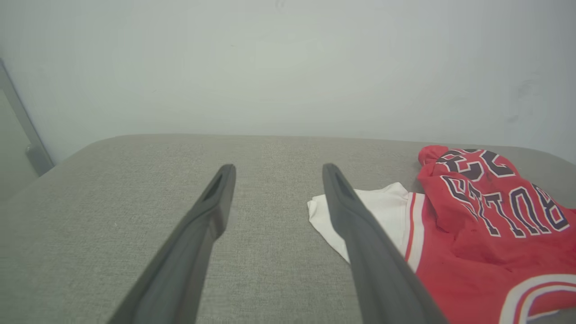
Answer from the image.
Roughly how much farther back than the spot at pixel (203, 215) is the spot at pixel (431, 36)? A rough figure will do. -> 46cm.
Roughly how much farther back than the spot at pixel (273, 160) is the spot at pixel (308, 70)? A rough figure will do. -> 19cm.
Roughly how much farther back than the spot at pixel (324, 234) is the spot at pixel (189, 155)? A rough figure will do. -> 13cm.
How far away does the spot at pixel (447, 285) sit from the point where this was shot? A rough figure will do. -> 19cm.
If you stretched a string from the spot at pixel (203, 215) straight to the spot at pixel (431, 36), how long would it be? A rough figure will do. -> 68cm.
